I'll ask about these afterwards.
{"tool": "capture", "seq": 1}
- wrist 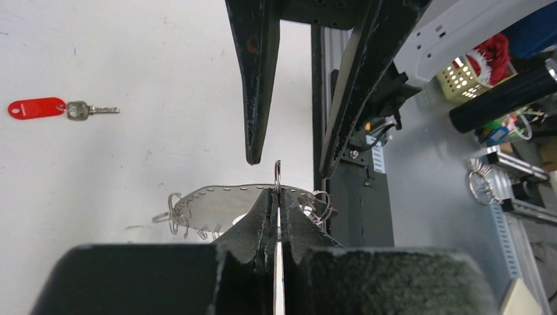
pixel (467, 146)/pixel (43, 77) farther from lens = pixel (467, 146)
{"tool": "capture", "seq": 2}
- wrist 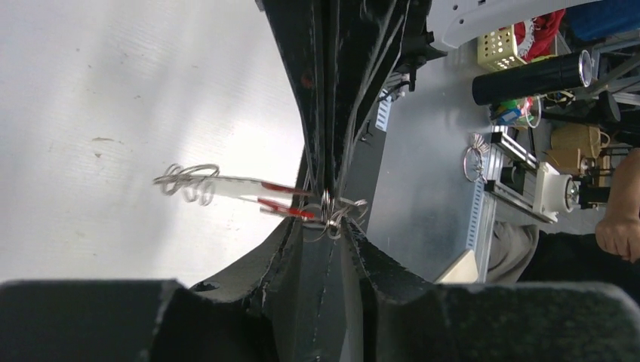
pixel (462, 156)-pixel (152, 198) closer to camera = pixel (152, 198)
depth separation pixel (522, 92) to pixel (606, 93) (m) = 1.682
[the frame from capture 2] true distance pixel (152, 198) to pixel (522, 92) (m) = 0.727
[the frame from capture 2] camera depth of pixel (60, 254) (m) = 0.302
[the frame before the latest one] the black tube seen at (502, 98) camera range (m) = 0.622
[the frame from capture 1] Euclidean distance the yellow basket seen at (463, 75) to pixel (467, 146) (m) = 0.175
